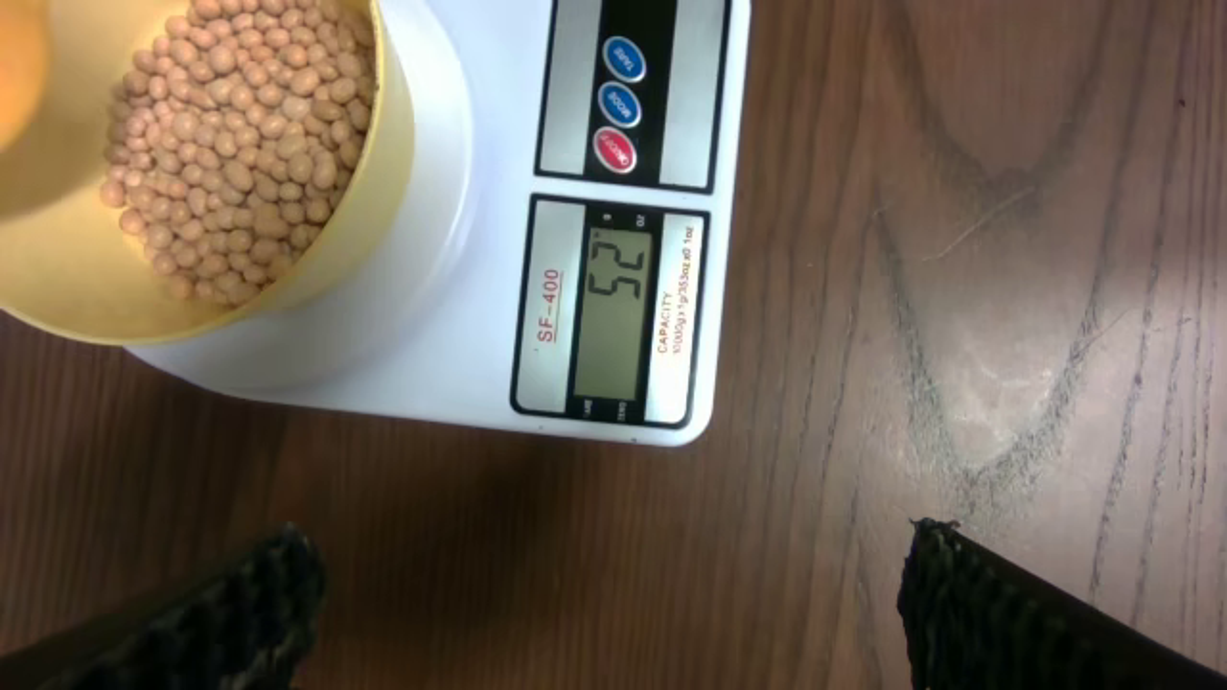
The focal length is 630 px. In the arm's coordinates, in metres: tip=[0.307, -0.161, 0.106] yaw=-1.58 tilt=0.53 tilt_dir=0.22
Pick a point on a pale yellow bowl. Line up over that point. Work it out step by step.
Pale yellow bowl: at (83, 290)
Spot straight below the gripper: (657, 467)
Error right in the picture ≈ -0.140 m
Error up in the picture ≈ 0.050 m
Picture right, in the arm's axes = (cos(yaw), sin(yaw)) = (cos(-1.58), sin(-1.58)) = (-0.009, -1.000)
Picture up, in the arm's axes = (-sin(yaw), cos(yaw)) = (1.000, -0.009)
Move = error right * picture right + error up * picture up = -0.140 * (-0.009, -1.000) + 0.050 * (1.000, -0.009) = (0.051, 0.140) m
New position = tip + move = (0.307, -0.161) + (0.051, 0.140) = (0.358, -0.021) m
Distance to move = sqrt(0.051^2 + 0.140^2) = 0.149 m
Already lined up (within 0.02 m)? 0.149 >= 0.02, so no
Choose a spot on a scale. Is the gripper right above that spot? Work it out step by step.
Scale: at (522, 319)
Spot straight below the gripper: (657, 467)
Error right in the picture ≈ -0.040 m
Error up in the picture ≈ 0.048 m
Picture right, in the arm's axes = (cos(yaw), sin(yaw)) = (cos(-1.58), sin(-1.58)) = (-0.009, -1.000)
Picture up, in the arm's axes = (-sin(yaw), cos(yaw)) = (1.000, -0.009)
Move = error right * picture right + error up * picture up = -0.040 * (-0.009, -1.000) + 0.048 * (1.000, -0.009) = (0.048, 0.040) m
New position = tip + move = (0.307, -0.161) + (0.048, 0.040) = (0.355, -0.121) m
Distance to move = sqrt(0.048^2 + 0.040^2) = 0.062 m
Lined up (within 0.02 m)? 0.062 >= 0.02, so no
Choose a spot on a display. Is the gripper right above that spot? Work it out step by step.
Display: at (620, 248)
Spot straight below the gripper: (657, 467)
Error right in the picture ≈ -0.011 m
Error up in the picture ≈ 0.071 m
Picture right, in the arm's axes = (cos(yaw), sin(yaw)) = (cos(-1.58), sin(-1.58)) = (-0.009, -1.000)
Picture up, in the arm's axes = (-sin(yaw), cos(yaw)) = (1.000, -0.009)
Move = error right * picture right + error up * picture up = -0.011 * (-0.009, -1.000) + 0.071 * (1.000, -0.009) = (0.071, 0.010) m
New position = tip + move = (0.307, -0.161) + (0.071, 0.010) = (0.378, -0.151) m
Distance to move = sqrt(0.071^2 + 0.010^2) = 0.072 m
Lined up (within 0.02 m)? 0.072 >= 0.02, so no
